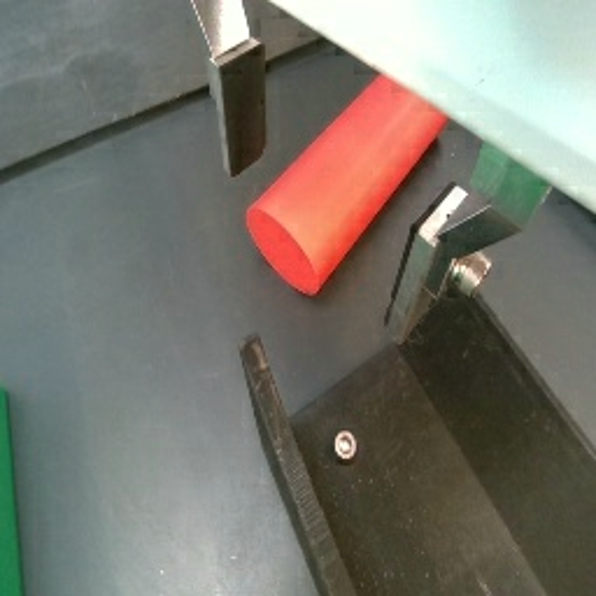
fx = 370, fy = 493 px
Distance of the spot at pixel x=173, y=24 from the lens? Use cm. 26.7
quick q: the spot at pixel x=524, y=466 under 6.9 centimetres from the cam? No.
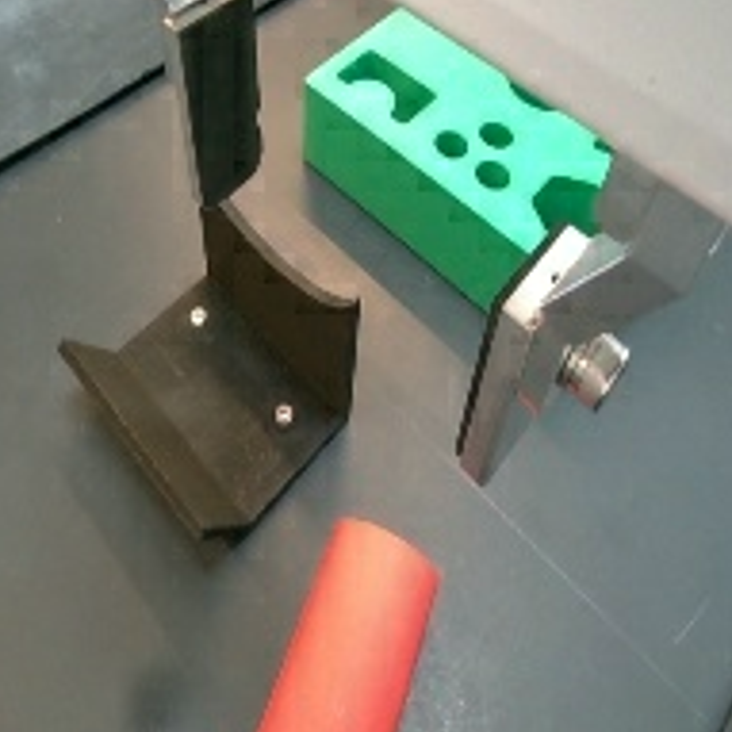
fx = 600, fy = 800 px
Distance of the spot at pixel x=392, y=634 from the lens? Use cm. 25.3
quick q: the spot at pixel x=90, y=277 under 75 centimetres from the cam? Yes.
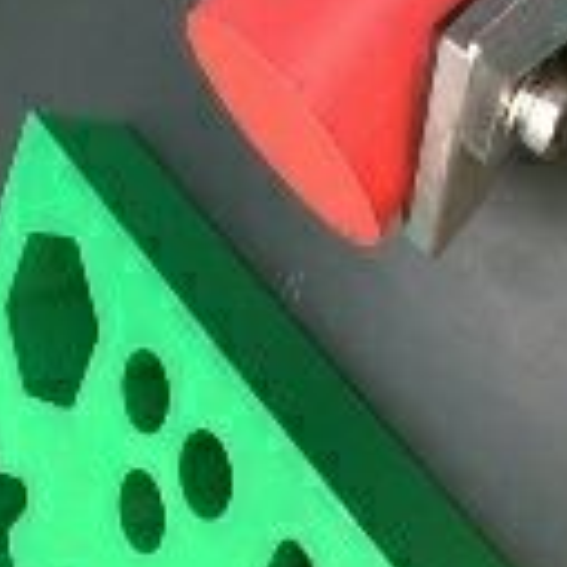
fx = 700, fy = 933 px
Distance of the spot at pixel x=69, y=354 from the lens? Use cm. 29.6
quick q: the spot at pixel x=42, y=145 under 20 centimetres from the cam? No.
